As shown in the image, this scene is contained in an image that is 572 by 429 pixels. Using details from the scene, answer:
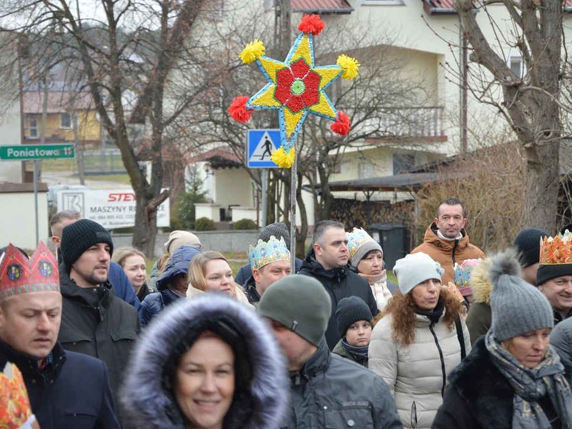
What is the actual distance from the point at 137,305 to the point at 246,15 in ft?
70.6

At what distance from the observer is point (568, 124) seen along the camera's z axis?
11.6 meters

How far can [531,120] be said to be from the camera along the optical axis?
28.2ft

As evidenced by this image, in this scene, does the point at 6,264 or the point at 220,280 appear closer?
the point at 6,264

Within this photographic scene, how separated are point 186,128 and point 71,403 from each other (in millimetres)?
18655

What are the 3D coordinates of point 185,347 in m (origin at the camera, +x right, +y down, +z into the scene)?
(-0.31, 0.41, 2.38)

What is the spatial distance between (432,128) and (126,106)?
387 inches

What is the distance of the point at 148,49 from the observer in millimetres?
20569

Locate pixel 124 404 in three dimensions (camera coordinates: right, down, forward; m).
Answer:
(-0.49, 0.58, 2.38)

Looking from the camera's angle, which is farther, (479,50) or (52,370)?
(479,50)

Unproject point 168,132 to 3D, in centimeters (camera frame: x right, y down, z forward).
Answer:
(-330, -230, 2180)

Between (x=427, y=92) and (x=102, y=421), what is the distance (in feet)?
81.4

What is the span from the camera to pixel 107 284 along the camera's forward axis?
4472mm

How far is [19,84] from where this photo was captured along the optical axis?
21780 millimetres

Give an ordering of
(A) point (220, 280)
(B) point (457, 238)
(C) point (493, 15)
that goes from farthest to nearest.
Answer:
(C) point (493, 15)
(B) point (457, 238)
(A) point (220, 280)

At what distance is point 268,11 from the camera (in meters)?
23.7

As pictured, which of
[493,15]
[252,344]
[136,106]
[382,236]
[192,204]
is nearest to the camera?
[252,344]

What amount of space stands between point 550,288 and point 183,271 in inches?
102

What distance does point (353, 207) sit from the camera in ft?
80.7

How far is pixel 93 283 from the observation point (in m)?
4.38

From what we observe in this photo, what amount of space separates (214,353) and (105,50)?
1932 centimetres

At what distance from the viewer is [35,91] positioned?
22511 millimetres
